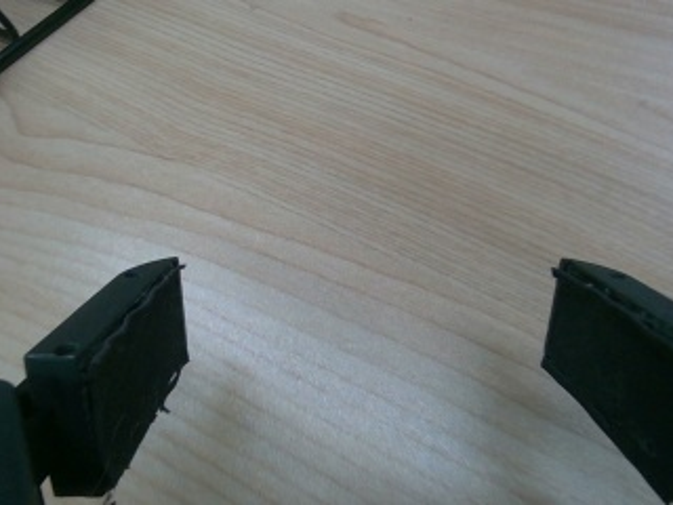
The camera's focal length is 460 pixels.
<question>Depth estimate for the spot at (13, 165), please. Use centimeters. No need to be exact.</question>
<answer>Depth: 15 centimetres.</answer>
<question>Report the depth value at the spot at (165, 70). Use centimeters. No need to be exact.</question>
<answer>Somewhere near 17 centimetres.</answer>
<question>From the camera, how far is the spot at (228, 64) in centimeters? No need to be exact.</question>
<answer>Close to 17 centimetres.</answer>
